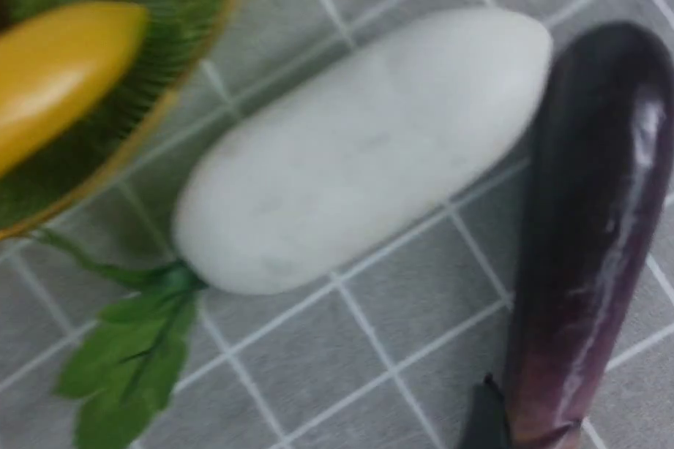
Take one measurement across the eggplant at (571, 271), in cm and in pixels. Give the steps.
Actual span ≈ 3.7 cm
Endpoints: (518, 263), (637, 281)
Span in pixels = √((637 − 518)² + (281 − 263)²) = 120 px
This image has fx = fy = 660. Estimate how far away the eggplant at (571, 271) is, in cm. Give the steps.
Depth = focal length × actual span ÷ span in pixels = 660 × 3.7 ÷ 120 = 20.4 cm
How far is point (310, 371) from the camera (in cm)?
24.6
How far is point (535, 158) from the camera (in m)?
0.212
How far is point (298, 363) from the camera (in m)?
0.247
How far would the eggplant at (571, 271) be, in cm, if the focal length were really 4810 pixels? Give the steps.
Depth = focal length × actual span ÷ span in pixels = 4810 × 3.7 ÷ 120 = 148.3 cm
